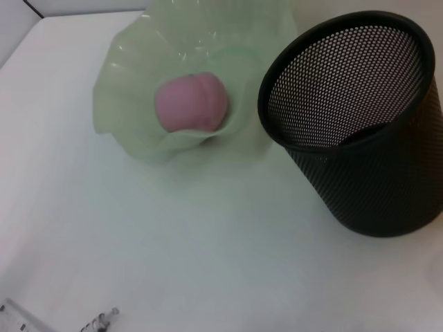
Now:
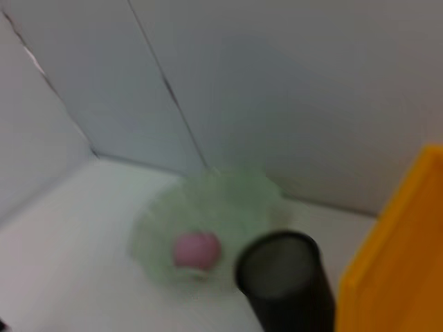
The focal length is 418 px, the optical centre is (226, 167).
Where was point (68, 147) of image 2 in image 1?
[4, 14]
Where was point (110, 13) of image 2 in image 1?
out of view
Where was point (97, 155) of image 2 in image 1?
[44, 17]
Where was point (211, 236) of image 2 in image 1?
[210, 77]
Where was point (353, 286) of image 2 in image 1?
out of view
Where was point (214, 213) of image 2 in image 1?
[209, 47]
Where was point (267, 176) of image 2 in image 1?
out of view
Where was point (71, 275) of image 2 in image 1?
[38, 172]
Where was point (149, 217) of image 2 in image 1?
[115, 72]
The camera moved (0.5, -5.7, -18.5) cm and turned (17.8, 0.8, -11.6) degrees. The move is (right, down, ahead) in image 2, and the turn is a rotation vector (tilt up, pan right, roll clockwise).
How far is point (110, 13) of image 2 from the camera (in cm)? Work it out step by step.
In image 1: out of view, so can't triangulate
Depth ~ 59.3 cm
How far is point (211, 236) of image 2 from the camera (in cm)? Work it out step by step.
In image 1: (210, 77)
Lens distortion: small
Corrected for the turn = (210, 77) rotated by (-17.8, -0.8, 11.6) degrees = (210, 206)
Shift in y = 206 - 236 = -30 px
Pixels from centre = 206 - 167 = 39 px
Depth = (focal length * move down - pixels from centre * move ahead) / shift = (418 * (-5.7) - 39 * (-18.5)) / (-30) = (-2382.6 - (-721.5)) / (-30) = -1661.1 / (-30) = 55.4 cm
